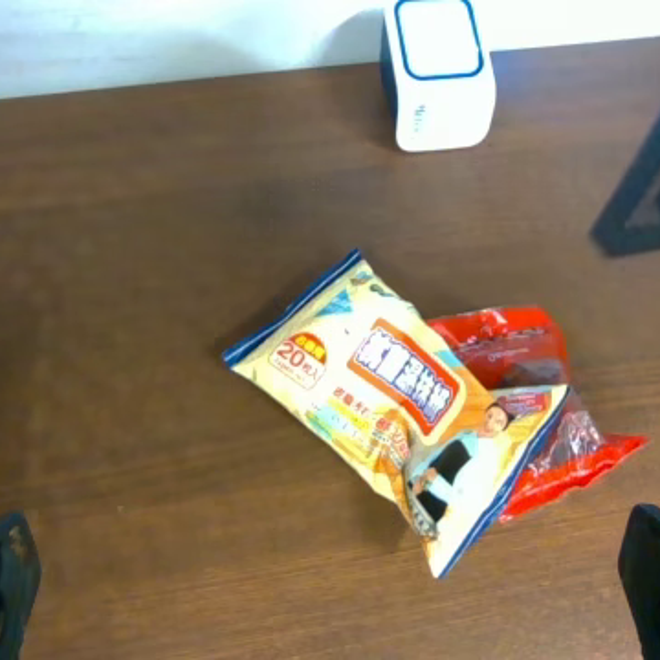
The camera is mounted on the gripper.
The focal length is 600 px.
For the packet at (351,360), what's the left/right correction for the gripper in inches? Use signs: + is right.
0.5

How much reach is still needed along the approach axis to get level with the packet at (351,360) in inches?
11.2

